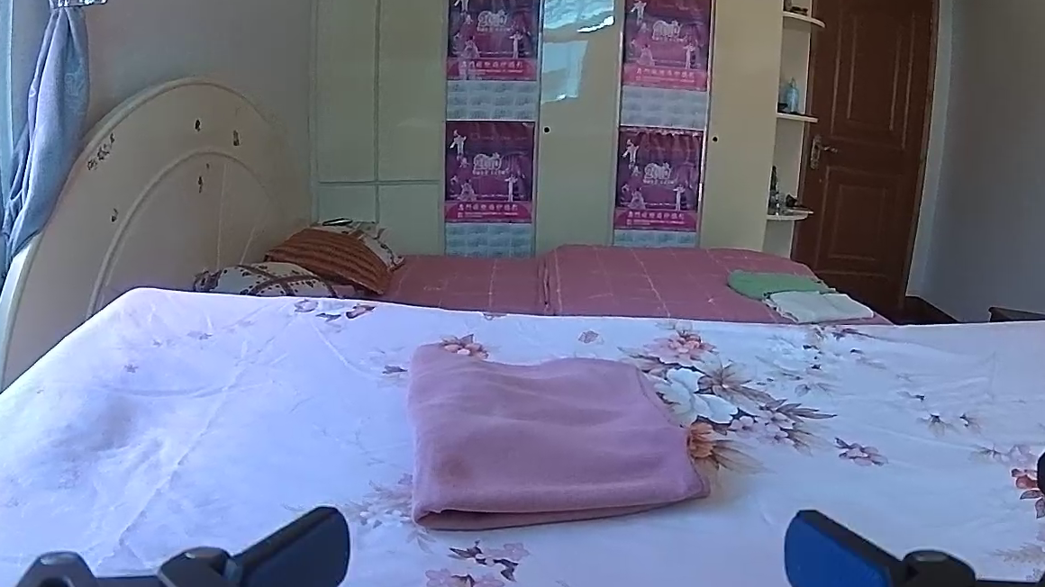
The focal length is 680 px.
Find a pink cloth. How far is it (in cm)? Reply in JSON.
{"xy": [540, 444], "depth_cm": 57.4}
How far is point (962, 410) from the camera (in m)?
0.720
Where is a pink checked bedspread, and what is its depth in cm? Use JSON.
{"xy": [634, 282], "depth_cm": 205.5}
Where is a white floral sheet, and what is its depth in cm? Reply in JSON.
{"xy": [184, 430], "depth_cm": 58.9}
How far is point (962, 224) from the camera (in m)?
3.243
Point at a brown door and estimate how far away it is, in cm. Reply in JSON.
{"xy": [868, 124], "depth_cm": 330.9}
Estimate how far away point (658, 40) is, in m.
2.663
